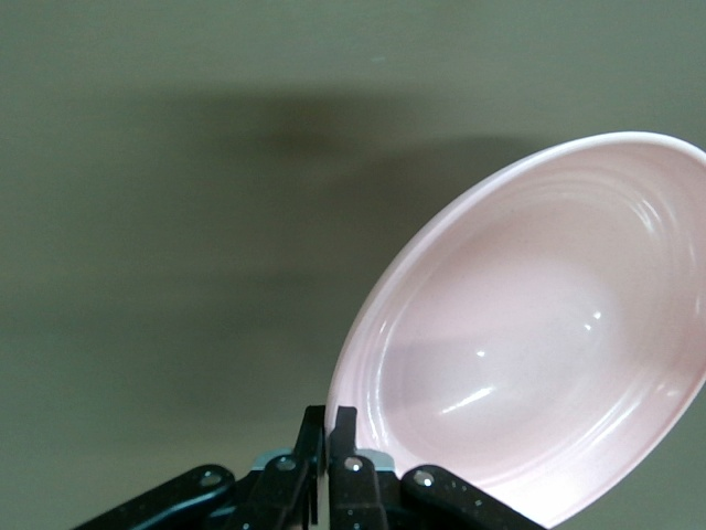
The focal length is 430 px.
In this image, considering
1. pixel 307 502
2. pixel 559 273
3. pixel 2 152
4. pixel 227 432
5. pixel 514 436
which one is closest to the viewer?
pixel 307 502

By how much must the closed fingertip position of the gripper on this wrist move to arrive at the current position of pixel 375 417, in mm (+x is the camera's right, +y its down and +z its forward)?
(18, -4, 3)

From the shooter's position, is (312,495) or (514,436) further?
(514,436)

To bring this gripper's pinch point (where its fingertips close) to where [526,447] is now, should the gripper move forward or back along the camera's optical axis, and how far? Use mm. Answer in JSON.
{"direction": "forward", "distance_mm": 28}

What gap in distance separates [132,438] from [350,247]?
216mm

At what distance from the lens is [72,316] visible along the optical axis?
25.8 cm

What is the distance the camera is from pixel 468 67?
21.4cm

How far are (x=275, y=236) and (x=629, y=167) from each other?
0.173 metres

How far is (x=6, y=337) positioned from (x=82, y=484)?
0.139m

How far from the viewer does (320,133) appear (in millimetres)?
222

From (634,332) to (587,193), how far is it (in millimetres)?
71

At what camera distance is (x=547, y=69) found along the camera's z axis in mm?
218

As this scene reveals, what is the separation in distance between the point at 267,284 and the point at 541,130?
0.585 ft

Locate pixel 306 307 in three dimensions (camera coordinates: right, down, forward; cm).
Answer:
(-3.2, 2.4, 26.9)

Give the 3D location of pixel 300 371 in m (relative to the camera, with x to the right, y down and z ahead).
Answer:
(-0.038, 0.069, 0.292)

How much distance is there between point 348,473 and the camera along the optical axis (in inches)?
4.45

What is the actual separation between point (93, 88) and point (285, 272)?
13.3cm

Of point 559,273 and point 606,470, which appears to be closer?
point 559,273

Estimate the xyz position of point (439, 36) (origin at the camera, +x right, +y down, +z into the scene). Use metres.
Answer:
(0.040, -0.113, 0.207)

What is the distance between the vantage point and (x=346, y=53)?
8.12 inches

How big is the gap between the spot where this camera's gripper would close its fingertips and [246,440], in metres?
0.181

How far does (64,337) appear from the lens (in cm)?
26.5

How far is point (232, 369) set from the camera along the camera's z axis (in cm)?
28.6

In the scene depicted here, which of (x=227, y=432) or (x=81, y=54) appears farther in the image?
(x=227, y=432)

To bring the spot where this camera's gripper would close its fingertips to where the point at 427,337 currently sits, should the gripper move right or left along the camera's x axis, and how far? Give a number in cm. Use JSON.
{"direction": "right", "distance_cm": 3.7}

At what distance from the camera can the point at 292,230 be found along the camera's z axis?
0.804 feet

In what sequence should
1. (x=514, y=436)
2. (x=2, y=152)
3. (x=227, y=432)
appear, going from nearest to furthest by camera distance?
(x=514, y=436) < (x=2, y=152) < (x=227, y=432)
